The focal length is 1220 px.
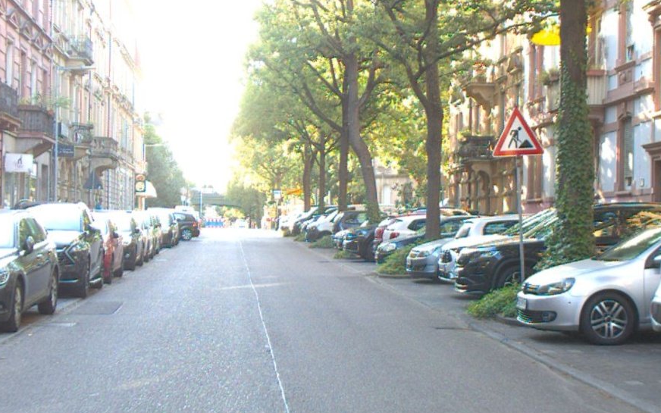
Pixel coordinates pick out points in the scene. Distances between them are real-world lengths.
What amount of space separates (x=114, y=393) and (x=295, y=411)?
172 cm

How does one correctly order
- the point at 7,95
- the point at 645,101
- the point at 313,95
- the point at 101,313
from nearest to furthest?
1. the point at 101,313
2. the point at 645,101
3. the point at 7,95
4. the point at 313,95

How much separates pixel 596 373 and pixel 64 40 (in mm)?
48525

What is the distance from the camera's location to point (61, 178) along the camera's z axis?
58.2 metres

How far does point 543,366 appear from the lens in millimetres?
12699

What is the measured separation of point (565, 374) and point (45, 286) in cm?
784

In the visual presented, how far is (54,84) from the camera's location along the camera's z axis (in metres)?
55.5

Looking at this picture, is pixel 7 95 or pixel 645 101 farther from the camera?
pixel 7 95

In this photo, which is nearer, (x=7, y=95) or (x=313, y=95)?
(x=7, y=95)

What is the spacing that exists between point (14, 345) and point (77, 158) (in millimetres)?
45872

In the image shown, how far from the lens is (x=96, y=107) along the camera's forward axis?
228 ft

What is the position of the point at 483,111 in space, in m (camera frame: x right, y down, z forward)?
(7.31, -4.35, 58.88)

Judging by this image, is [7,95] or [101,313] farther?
[7,95]

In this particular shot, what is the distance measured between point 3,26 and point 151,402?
115 ft

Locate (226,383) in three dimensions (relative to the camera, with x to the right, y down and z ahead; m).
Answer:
(-0.91, 1.47, 10.68)

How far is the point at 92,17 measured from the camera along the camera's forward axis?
222ft

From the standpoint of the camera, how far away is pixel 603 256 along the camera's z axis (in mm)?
16022

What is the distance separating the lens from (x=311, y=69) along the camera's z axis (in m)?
53.6

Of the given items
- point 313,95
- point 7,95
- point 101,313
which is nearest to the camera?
point 101,313

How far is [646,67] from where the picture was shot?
35273 millimetres

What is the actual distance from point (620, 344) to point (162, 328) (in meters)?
5.71

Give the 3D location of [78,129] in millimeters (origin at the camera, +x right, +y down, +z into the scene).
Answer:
(-12384, -3566, 59881)

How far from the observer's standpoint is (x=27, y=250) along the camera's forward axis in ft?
52.1
